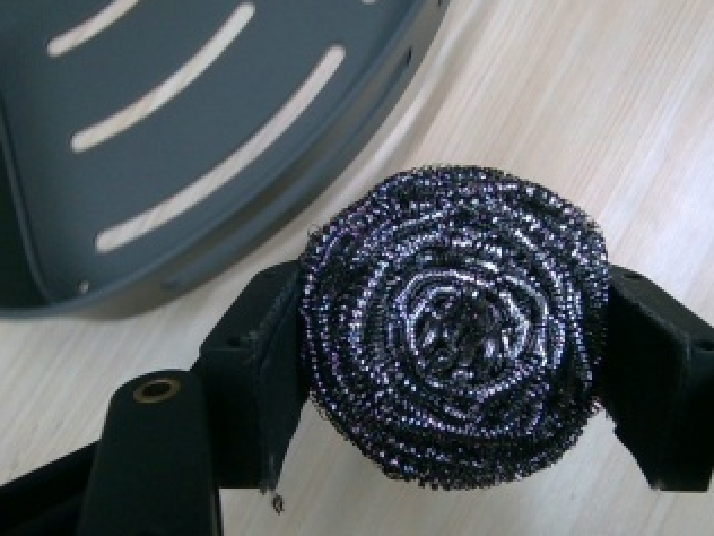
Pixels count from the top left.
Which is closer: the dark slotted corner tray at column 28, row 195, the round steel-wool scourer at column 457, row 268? round steel-wool scourer
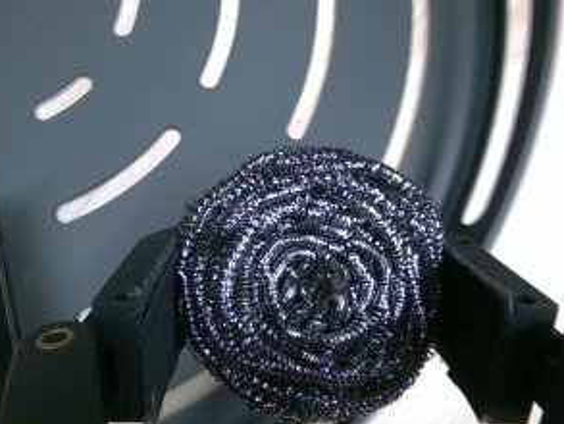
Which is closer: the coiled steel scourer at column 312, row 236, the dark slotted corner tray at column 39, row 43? coiled steel scourer
